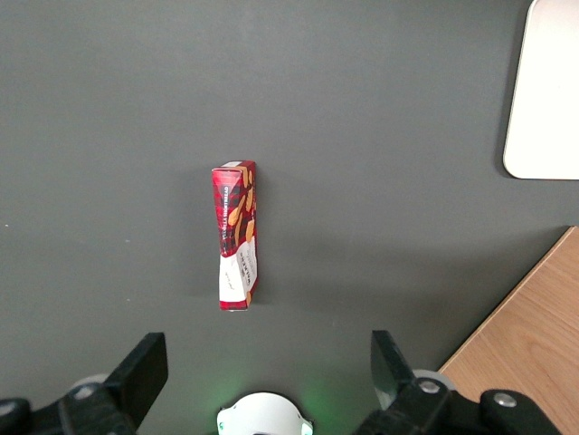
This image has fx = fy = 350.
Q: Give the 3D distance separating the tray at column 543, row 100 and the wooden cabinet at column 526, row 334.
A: 35.3 cm
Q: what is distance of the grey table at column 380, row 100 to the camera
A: 53.5 cm
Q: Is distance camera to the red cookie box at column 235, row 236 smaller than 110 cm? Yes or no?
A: yes
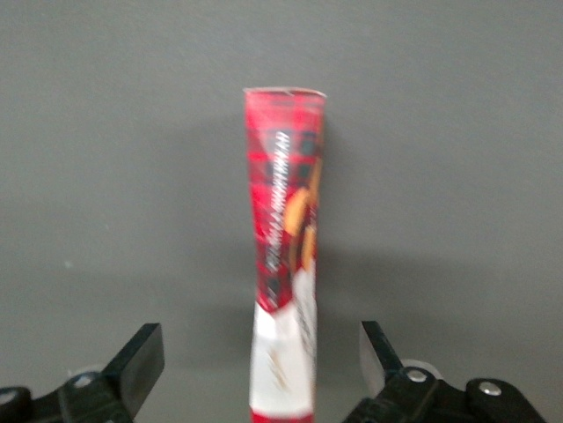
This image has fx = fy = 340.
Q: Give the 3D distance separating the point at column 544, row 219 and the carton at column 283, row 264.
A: 23.8 cm
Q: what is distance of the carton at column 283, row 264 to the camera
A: 19.0 cm
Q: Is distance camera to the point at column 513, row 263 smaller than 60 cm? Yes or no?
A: yes
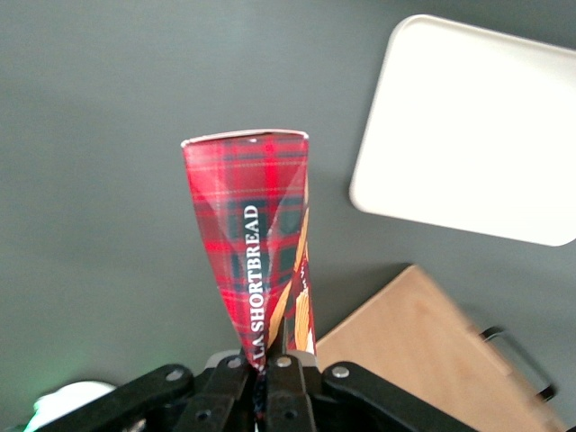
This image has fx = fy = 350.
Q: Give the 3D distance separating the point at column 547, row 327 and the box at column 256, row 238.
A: 72.0 cm
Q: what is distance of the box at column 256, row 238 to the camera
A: 11.2 cm
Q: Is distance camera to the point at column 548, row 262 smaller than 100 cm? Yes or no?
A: yes
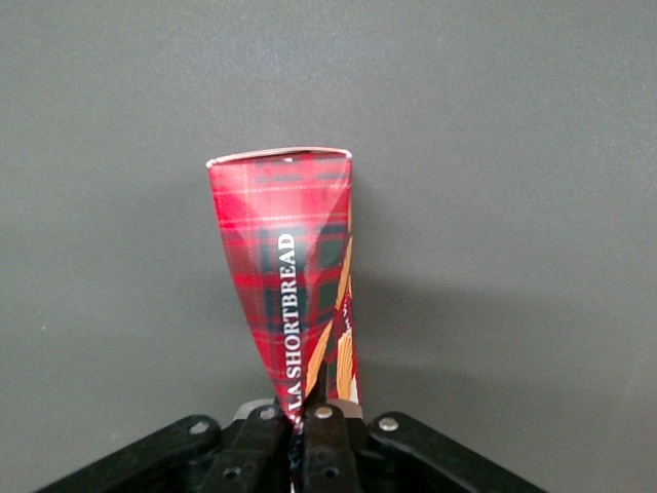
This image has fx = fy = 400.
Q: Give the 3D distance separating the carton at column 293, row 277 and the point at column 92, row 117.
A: 17.3 cm
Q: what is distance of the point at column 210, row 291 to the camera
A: 22.8 cm
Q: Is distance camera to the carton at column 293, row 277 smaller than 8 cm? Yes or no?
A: no
